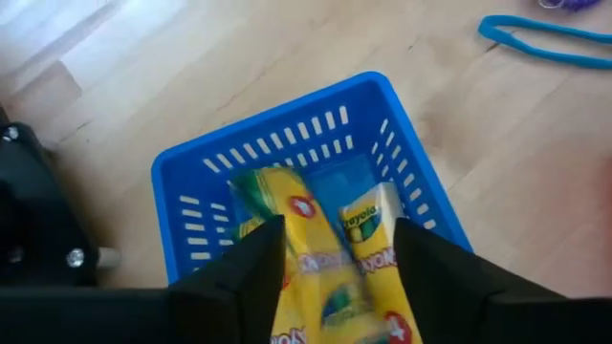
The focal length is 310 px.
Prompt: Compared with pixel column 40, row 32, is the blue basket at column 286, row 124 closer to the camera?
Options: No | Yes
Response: Yes

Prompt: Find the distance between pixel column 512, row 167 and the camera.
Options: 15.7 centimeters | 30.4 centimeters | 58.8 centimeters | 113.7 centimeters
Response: 15.7 centimeters

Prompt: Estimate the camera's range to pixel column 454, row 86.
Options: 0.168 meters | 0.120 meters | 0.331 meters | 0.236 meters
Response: 0.168 meters

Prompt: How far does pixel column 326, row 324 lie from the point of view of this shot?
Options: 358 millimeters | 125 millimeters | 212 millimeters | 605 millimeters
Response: 125 millimeters

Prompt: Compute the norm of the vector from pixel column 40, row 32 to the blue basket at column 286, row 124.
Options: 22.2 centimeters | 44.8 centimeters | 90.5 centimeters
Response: 22.2 centimeters

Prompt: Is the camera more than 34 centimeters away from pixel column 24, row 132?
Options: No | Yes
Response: No

